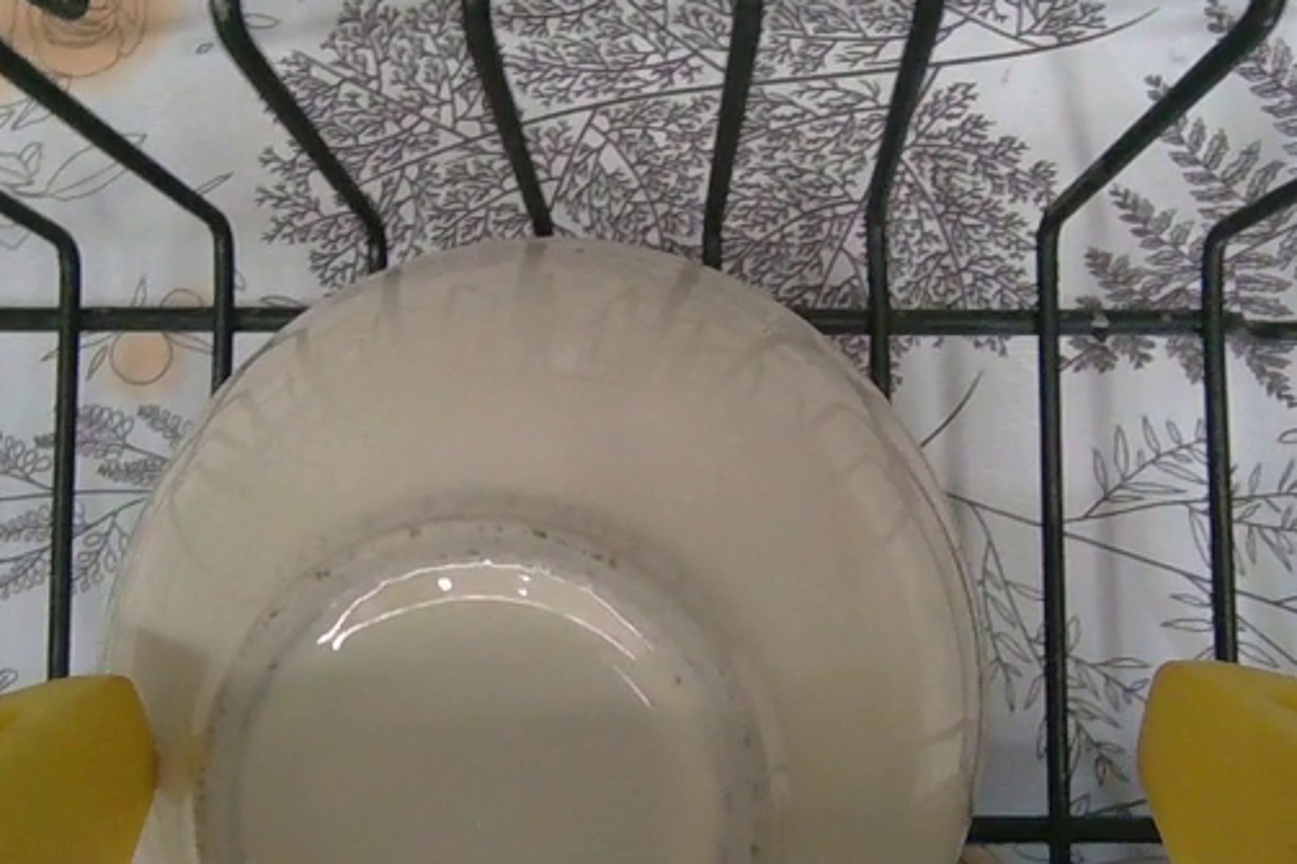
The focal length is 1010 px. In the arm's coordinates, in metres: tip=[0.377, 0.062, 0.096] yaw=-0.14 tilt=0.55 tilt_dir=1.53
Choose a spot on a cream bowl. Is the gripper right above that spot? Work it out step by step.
Cream bowl: pixel (550, 622)
Where the gripper would land: (646, 718)
Offset right in the picture ≈ -0.008 m
Offset up in the picture ≈ 0.009 m
Picture right, in the arm's axes = (cos(yaw), sin(yaw)) = (cos(-0.14), sin(-0.14)) = (0.990, -0.140)
Picture up, in the arm's axes = (-sin(yaw), cos(yaw)) = (0.140, 0.990)
Move = offset right * picture right + offset up * picture up = -0.008 * (0.990, -0.140) + 0.009 * (0.140, 0.990) = (-0.007, 0.010) m
Goal = tip + move = (0.377, 0.062) + (-0.007, 0.010) = (0.370, 0.072) m
Length of the move = sqrt((-0.007)^2 + 0.010^2) = 0.012 m
Lined up (within 0.02 m)? 0.012 < 0.02, so yes
